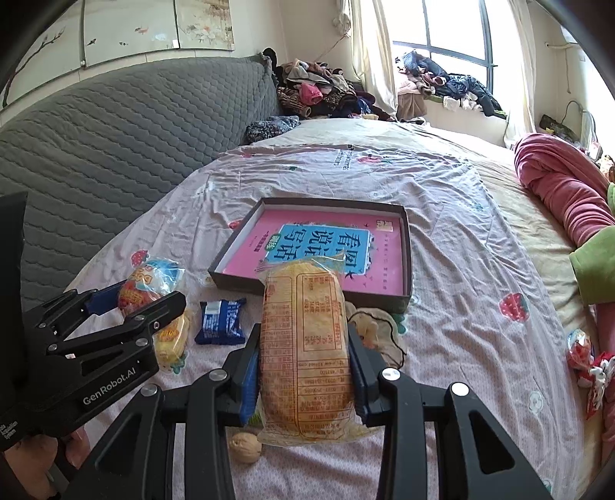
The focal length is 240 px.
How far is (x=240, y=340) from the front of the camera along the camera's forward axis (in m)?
0.296

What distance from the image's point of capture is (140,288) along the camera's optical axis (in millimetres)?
141

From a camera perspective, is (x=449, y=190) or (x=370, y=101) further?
(x=370, y=101)

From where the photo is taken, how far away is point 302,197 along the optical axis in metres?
0.525

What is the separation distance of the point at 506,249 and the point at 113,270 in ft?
2.801

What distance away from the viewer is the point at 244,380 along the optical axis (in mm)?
74

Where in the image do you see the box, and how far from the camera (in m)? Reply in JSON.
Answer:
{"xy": [408, 265], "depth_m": 0.333}

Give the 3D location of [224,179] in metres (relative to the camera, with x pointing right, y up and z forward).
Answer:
(-0.256, 0.283, 0.680)

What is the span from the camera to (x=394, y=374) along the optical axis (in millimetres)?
75

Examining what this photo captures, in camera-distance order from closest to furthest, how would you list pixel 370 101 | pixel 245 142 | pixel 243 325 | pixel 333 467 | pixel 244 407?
pixel 244 407
pixel 333 467
pixel 243 325
pixel 245 142
pixel 370 101

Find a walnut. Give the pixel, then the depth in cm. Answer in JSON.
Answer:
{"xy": [244, 446], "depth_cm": 17.0}

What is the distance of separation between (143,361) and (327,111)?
6.301 feet

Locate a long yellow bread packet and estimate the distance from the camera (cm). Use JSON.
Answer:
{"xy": [304, 346], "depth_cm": 9.3}

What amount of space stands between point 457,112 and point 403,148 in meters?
2.049

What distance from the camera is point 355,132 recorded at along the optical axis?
3.529ft

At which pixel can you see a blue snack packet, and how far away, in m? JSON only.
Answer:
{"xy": [223, 317], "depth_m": 0.305}

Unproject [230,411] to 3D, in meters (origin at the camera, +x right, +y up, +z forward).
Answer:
(-0.024, -0.045, 0.063)

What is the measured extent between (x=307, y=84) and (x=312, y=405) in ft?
6.503

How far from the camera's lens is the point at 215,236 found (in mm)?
475

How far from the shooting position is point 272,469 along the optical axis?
6.52 inches
